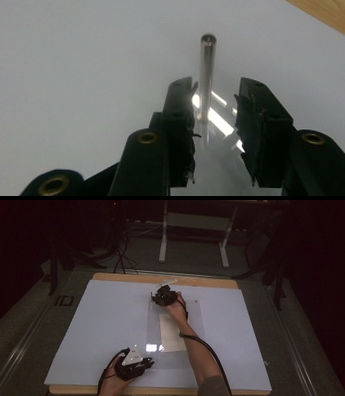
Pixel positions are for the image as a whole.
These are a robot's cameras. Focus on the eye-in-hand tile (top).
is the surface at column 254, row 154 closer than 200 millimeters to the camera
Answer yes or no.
Yes.
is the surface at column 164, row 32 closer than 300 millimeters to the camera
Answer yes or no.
Yes.
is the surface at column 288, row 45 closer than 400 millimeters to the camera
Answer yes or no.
Yes.
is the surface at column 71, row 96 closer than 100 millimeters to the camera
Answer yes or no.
No.
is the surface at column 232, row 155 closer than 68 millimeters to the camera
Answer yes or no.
No.
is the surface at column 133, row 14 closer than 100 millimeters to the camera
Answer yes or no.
No.
